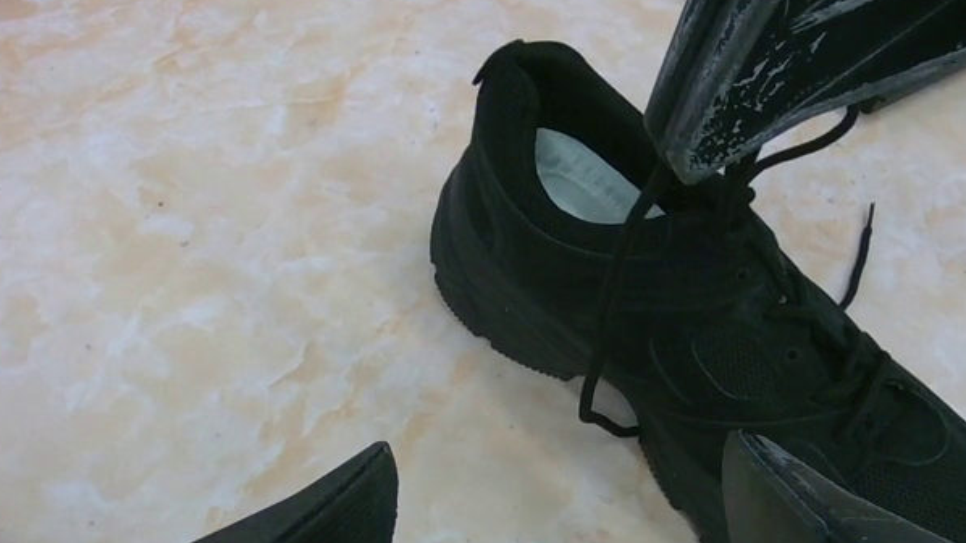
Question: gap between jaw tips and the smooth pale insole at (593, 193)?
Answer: 157 millimetres

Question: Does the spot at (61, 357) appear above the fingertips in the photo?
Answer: yes

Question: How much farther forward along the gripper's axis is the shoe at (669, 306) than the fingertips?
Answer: 82 millimetres

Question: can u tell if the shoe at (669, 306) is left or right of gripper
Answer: right

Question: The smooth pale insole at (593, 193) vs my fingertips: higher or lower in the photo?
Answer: higher

